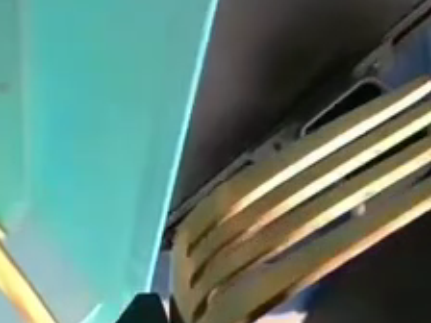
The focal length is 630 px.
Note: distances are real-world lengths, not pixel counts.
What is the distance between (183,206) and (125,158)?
0.144 meters

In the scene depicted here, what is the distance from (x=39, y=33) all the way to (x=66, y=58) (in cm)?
1.3

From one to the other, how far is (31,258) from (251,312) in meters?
0.152

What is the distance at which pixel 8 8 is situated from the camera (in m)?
0.161

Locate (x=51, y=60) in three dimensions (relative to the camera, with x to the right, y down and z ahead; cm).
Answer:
(-4.5, -2.7, 16.7)

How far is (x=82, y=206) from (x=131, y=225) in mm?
28

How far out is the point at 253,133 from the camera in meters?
0.294

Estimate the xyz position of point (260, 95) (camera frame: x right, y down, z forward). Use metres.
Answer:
(0.018, -0.028, 0.275)

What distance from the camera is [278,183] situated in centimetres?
8.6

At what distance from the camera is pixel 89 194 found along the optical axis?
177 mm

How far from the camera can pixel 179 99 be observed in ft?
0.420

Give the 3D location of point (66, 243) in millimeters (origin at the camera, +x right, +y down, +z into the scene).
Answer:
(-51, 28, 206)

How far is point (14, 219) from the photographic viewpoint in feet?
0.715

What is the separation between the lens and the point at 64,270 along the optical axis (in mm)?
208

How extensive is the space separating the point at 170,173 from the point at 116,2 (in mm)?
39

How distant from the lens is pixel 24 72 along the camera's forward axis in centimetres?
17.7

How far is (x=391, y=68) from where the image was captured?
309mm

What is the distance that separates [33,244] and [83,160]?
0.060 meters
